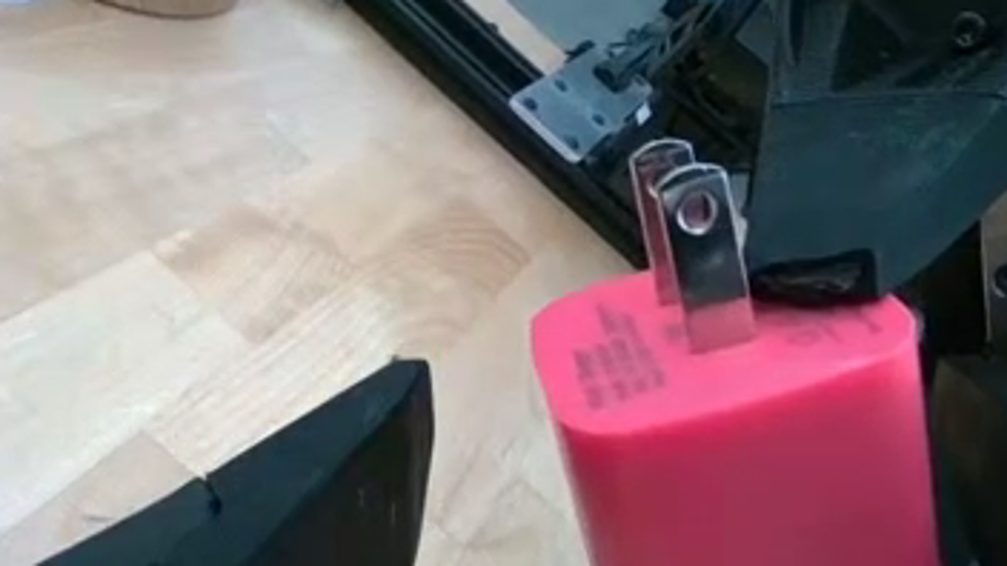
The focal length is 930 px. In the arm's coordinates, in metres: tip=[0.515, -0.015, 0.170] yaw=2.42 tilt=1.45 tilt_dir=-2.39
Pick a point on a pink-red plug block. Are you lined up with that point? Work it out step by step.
Pink-red plug block: pixel (745, 490)
Spot straight below the gripper: (679, 388)
Gap right in the picture ~ -0.002 m
Gap up in the picture ~ -0.026 m
Picture right, in the arm's axes = (cos(yaw), sin(yaw)) = (cos(2.42), sin(2.42)) = (-0.751, 0.661)
Picture up, in the arm's axes = (-sin(yaw), cos(yaw)) = (-0.661, -0.751)
Move = gap right * picture right + gap up * picture up = -0.002 * (-0.751, 0.661) + (-0.026) * (-0.661, -0.751) = (0.019, 0.018) m
Goal = tip + move = (0.515, -0.015) + (0.019, 0.018) = (0.534, 0.003) m
Length of the move = sqrt(0.019**2 + 0.018**2) = 0.026 m
Lined up (within 0.02 m)? 0.026 >= 0.02, so no
